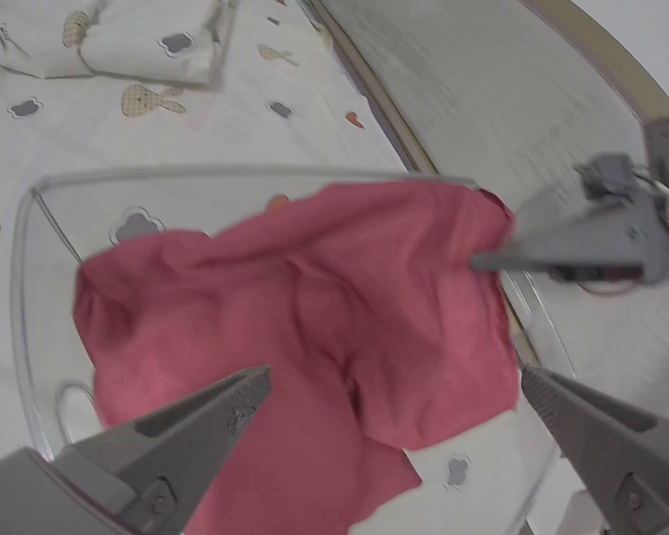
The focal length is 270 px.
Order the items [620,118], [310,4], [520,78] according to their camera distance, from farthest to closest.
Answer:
[310,4]
[520,78]
[620,118]

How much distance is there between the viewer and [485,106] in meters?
0.32

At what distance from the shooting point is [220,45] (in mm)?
334

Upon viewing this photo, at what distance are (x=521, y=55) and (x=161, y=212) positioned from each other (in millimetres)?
491

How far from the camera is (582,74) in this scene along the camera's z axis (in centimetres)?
19.6

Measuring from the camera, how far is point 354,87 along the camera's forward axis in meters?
0.50

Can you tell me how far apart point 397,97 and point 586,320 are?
0.51m

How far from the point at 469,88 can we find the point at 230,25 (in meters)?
0.47

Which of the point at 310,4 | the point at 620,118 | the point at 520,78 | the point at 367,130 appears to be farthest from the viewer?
the point at 310,4

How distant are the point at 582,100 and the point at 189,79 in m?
0.51

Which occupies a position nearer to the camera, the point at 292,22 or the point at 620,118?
the point at 620,118

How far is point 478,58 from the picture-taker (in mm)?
303

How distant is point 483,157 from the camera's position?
344mm

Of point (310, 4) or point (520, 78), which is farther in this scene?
point (310, 4)

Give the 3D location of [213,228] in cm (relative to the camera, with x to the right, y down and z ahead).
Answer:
(-11.6, -3.5, 25.0)

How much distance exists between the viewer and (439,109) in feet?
1.27

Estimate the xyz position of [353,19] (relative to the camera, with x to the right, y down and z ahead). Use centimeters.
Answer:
(1.7, -60.0, 49.8)

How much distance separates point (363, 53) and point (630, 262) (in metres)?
0.66

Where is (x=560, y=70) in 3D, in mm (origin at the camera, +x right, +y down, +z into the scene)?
(289, -262, 217)

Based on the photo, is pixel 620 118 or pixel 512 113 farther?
pixel 512 113

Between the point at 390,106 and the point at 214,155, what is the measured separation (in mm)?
364

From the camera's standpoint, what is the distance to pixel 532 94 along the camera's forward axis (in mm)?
258

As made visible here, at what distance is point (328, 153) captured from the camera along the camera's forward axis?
368 mm
